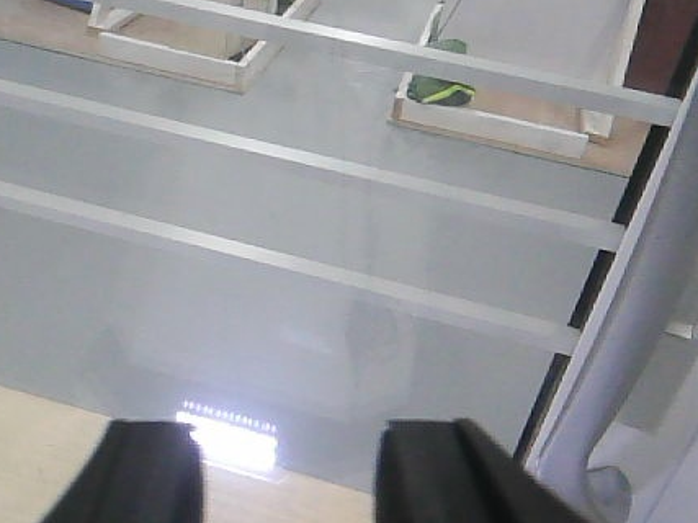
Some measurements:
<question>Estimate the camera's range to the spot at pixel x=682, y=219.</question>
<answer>327 mm</answer>
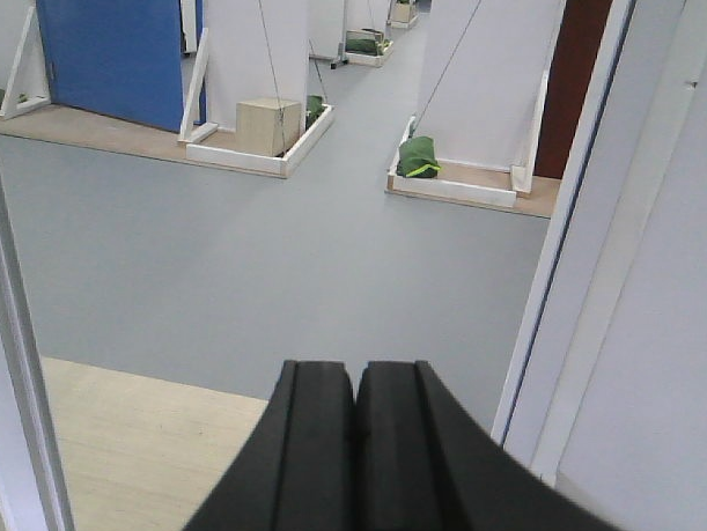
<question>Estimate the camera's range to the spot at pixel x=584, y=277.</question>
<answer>515 mm</answer>
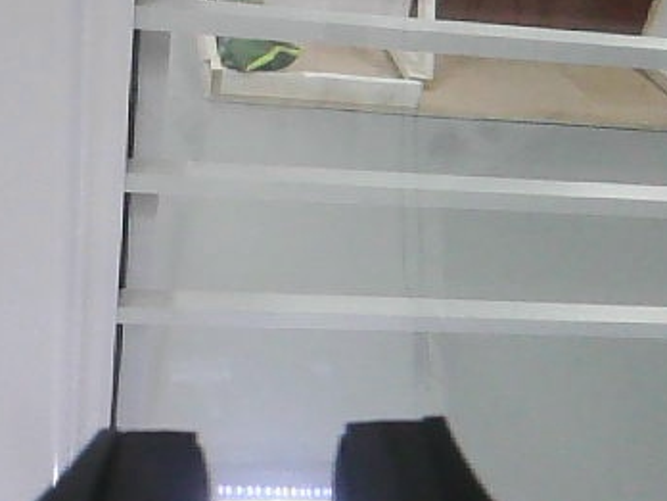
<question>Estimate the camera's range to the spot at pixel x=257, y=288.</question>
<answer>425 mm</answer>
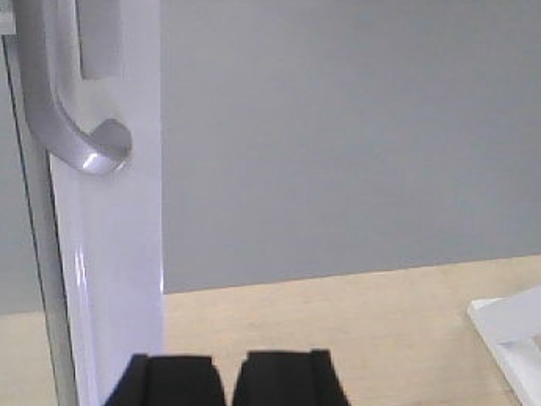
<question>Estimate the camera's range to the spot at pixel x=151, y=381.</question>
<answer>105 mm</answer>
